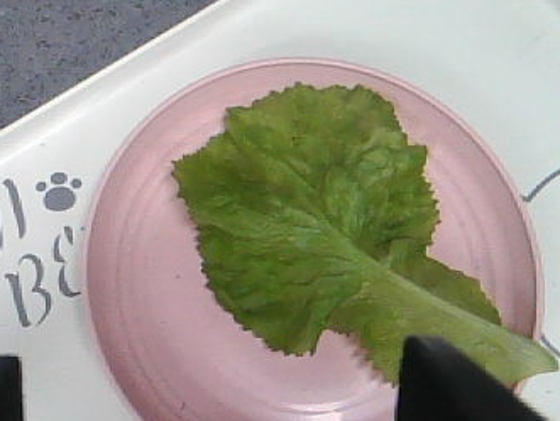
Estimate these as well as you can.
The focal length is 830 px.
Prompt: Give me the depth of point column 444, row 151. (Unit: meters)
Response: The camera is 0.393m from point column 444, row 151.

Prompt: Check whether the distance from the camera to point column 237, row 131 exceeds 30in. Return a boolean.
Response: false

